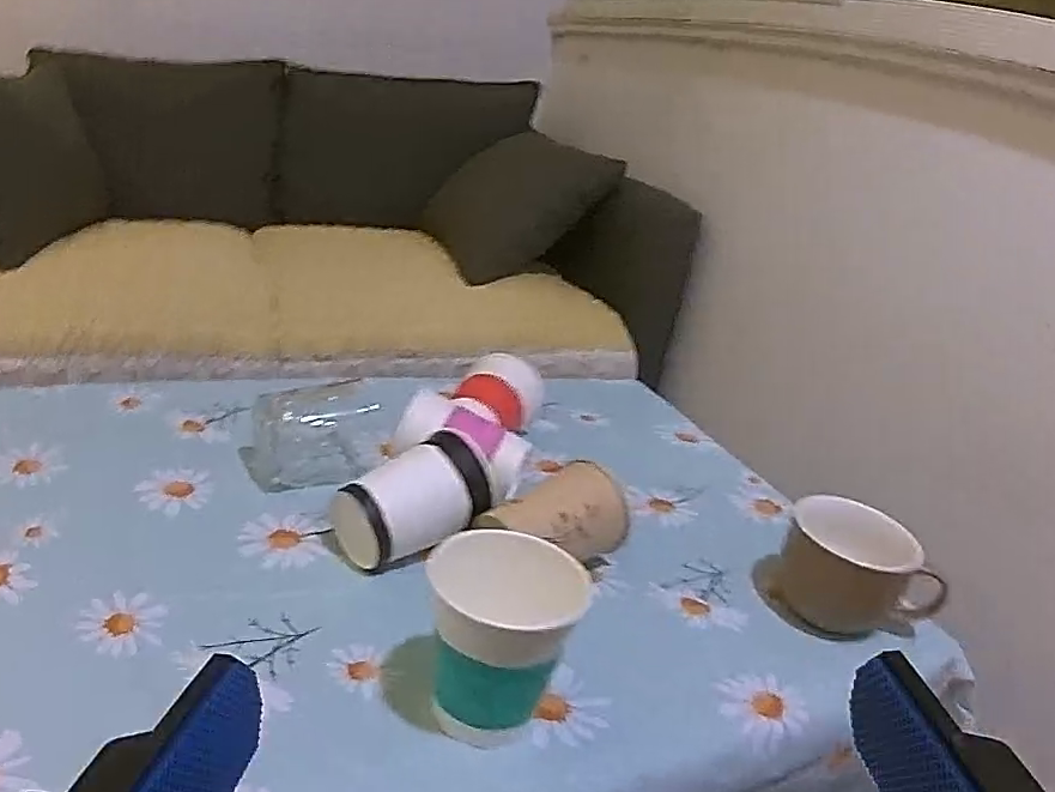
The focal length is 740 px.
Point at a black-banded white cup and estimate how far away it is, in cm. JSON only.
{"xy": [414, 506], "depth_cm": 45.5}
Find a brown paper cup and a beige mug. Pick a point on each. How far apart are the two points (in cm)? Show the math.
Brown paper cup: pixel (564, 508), depth ≈ 47.7 cm
Beige mug: pixel (852, 562), depth ≈ 46.0 cm
Offset across the image ≈ 19.4 cm
Depth offset = 47.7 − 46.0 = 1.7 cm
Straight-line distance = √(offset across the image² + depth offset²) = √(19.4² + 1.7²) = 19.5 cm
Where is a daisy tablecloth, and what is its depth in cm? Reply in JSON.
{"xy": [55, 614], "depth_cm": 34.9}
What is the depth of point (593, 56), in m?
1.47
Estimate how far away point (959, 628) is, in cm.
81.7
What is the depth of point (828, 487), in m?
1.01
